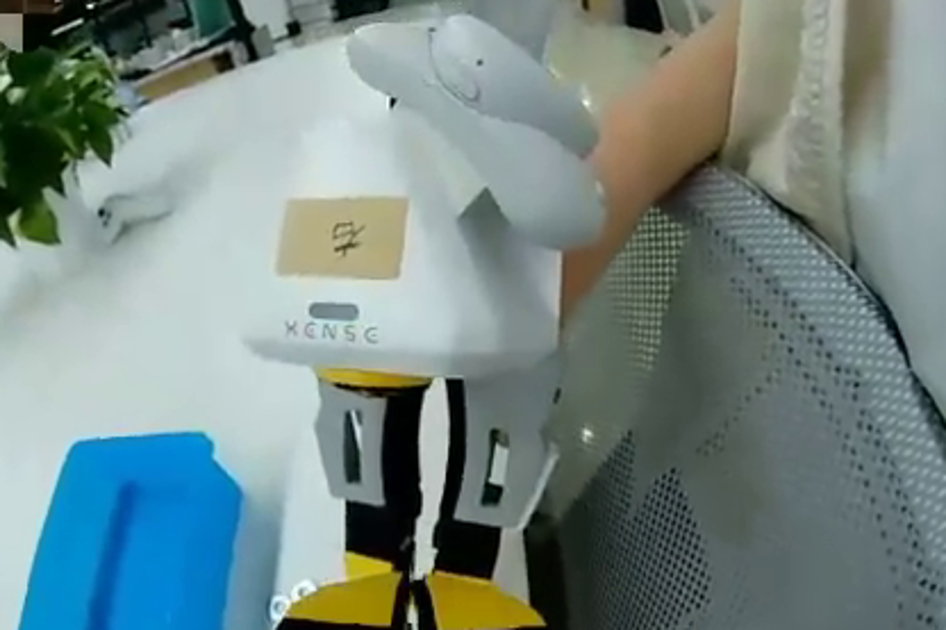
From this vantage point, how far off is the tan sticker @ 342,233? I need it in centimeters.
About 8.0 cm

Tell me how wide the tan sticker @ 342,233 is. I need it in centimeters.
About 1.4 cm

